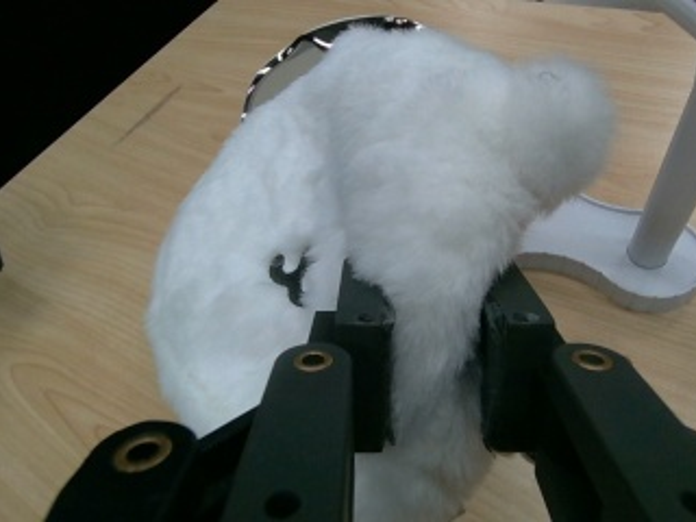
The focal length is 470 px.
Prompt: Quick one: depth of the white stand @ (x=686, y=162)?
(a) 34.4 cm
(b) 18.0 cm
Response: b

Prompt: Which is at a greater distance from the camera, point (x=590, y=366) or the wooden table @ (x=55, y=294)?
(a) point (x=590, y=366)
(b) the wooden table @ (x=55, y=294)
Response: b

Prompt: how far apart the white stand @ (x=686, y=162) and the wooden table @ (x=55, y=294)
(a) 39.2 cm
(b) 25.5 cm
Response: a

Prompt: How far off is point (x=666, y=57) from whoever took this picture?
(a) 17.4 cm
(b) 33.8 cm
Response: b

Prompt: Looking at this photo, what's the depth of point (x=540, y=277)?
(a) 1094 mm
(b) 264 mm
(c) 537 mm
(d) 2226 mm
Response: b

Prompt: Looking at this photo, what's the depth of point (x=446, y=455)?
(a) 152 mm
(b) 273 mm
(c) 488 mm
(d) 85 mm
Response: d

